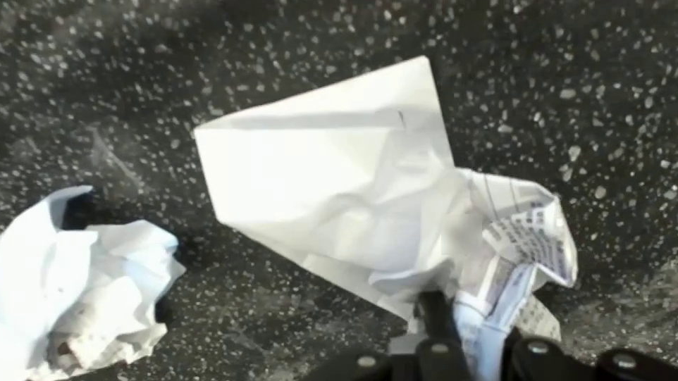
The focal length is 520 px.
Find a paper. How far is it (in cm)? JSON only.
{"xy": [61, 289], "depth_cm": 15.8}
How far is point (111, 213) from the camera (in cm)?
18.3
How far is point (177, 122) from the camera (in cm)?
16.0
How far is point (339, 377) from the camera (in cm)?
11.3
